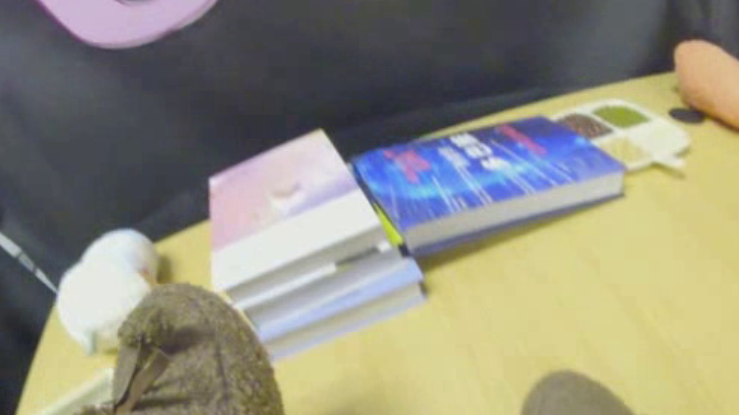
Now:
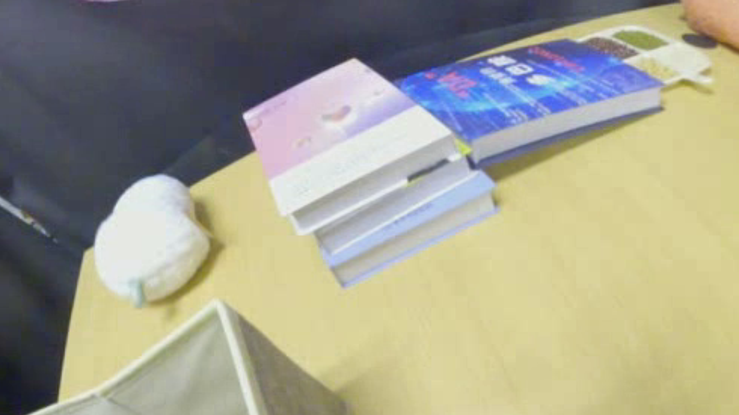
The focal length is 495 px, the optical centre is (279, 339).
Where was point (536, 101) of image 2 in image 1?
[481, 189]
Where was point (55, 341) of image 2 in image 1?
[20, 373]
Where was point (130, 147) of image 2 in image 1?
[113, 194]
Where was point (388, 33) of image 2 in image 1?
[375, 96]
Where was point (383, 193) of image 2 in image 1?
[311, 278]
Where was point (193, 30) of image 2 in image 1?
[184, 86]
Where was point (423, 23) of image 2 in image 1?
[410, 87]
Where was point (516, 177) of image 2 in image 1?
[451, 266]
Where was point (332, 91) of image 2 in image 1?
[291, 165]
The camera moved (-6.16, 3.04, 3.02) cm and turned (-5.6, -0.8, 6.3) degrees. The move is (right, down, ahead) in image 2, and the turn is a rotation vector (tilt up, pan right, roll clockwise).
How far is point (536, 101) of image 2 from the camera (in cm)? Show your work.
Same point in image 1: (481, 189)
Lens distortion: too large to triangulate
Depth ~ 36.9 cm
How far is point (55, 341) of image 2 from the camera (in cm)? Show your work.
Same point in image 1: (20, 373)
Lens distortion: too large to triangulate
Depth ~ 75.6 cm
